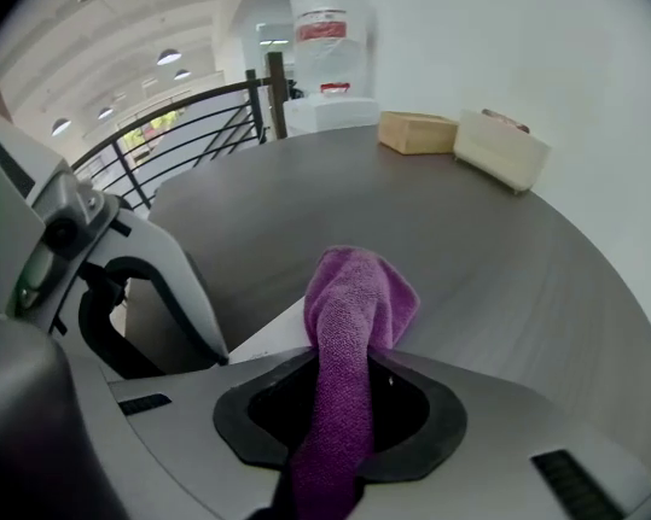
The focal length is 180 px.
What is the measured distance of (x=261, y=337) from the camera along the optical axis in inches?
5.44

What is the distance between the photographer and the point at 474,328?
0.424ft

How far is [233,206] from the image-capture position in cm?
26.7

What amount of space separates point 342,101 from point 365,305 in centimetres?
70.6

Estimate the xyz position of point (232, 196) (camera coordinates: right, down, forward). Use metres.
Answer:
(-0.162, -0.109, 0.289)

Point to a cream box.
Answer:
(499, 149)

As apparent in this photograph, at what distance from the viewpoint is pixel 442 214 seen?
0.756ft

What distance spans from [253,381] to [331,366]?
41 mm

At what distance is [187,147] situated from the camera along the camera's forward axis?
1.970 meters

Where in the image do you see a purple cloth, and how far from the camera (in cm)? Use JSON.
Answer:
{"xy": [354, 301], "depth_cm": 10.9}

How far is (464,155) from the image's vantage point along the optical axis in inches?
13.13

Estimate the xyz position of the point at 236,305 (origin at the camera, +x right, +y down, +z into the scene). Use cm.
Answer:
(-8.4, 4.3, 16.1)

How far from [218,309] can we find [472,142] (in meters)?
0.561

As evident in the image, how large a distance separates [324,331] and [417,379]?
55 millimetres

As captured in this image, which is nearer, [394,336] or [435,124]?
[394,336]

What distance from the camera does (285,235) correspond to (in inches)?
8.50

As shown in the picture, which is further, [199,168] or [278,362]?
[199,168]

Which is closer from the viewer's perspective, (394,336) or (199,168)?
(394,336)

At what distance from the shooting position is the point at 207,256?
20.4cm
